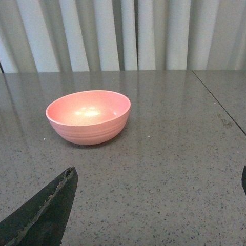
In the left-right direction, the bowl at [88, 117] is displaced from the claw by 10 cm to the left.
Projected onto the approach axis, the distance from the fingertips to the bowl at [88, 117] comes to 27 cm.
